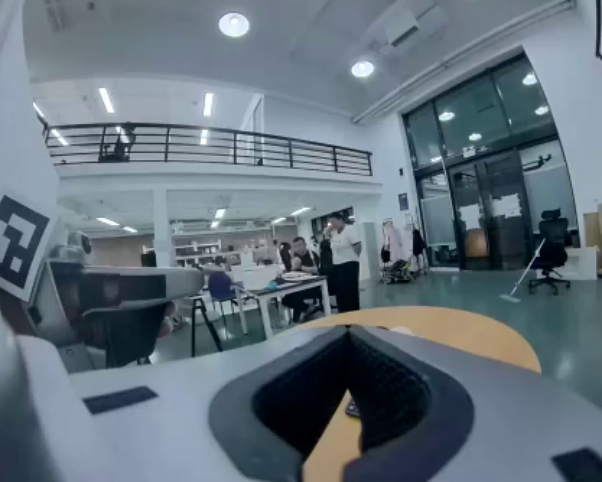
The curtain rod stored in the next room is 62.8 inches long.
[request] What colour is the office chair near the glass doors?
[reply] The office chair near the glass doors is black.
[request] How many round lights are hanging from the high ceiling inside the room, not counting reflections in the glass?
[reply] Two
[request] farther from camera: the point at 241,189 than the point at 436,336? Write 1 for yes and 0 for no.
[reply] 1
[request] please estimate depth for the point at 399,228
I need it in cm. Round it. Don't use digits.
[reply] five hundred centimetres
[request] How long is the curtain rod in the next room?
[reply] 62.8 inches
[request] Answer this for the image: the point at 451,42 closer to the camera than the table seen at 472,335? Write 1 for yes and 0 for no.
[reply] 0
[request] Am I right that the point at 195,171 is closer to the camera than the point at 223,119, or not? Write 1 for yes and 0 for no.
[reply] 1
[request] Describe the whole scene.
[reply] This is a large indoor workspace with white walls, a green floor and an upper level behind a dark railing. People are gathered around a white table in the middle, and tall dark-framed windows and doors are on the right. A gripper and a rounded wooden tabletop are in the foreground.
